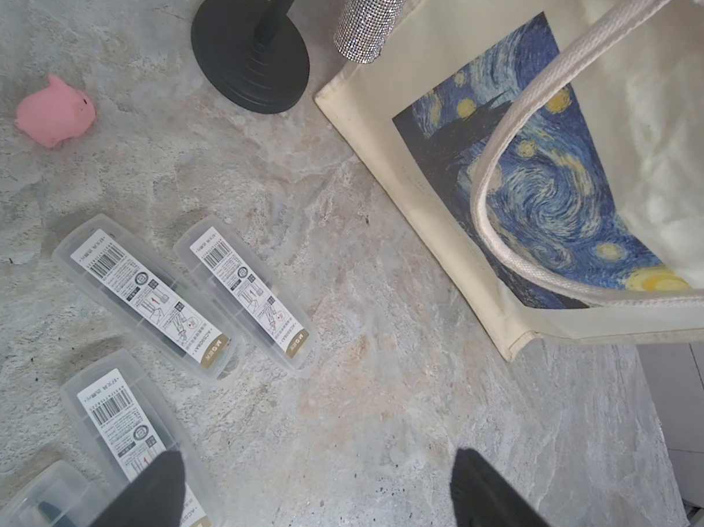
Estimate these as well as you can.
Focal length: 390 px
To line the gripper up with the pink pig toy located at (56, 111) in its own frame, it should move 16.9 cm to the left and 4.6 cm up.
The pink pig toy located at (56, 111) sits 26.1 cm from the gripper's fingertips.
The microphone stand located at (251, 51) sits 33.3 cm from the gripper's fingertips.
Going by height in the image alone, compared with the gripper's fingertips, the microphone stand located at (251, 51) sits higher.
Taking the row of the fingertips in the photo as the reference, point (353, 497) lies below it.
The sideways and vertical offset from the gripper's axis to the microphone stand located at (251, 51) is 6.3 cm to the left and 7.4 cm up.
